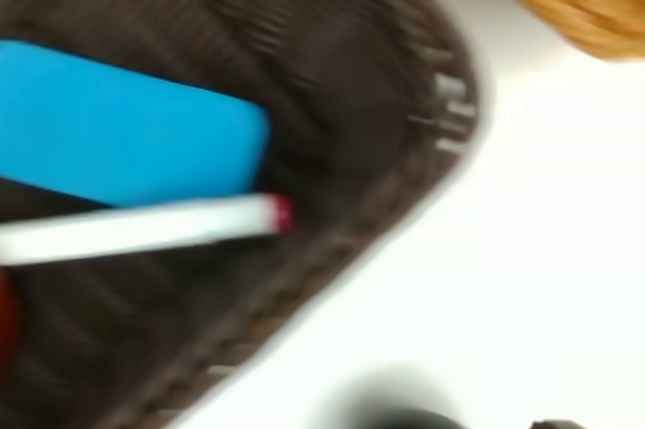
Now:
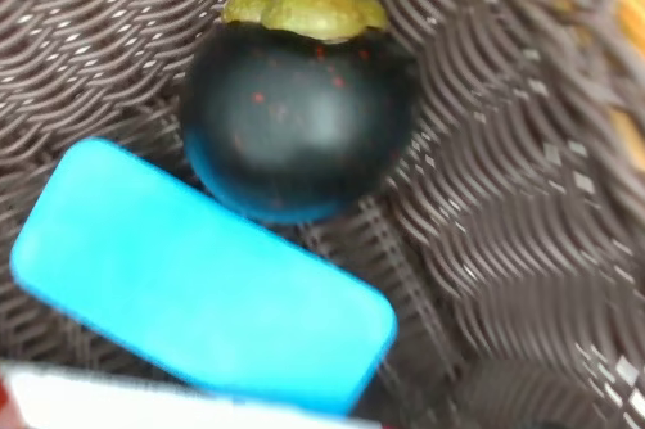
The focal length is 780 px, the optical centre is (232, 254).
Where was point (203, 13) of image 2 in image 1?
out of view
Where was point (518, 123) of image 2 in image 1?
out of view
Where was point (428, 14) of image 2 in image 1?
out of view
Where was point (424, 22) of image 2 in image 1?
out of view
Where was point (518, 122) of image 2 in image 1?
out of view
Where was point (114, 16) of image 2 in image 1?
out of view
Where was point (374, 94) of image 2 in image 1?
out of view
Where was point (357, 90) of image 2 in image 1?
out of view
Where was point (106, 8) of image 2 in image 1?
out of view
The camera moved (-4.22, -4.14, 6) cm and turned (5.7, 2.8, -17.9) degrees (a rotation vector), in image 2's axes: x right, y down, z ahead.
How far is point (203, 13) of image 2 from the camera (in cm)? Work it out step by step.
In image 1: out of view, so can't triangulate
Depth ≈ 23.1 cm
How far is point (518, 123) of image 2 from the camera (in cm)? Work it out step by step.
In image 1: out of view, so can't triangulate
Depth ≈ 18.3 cm
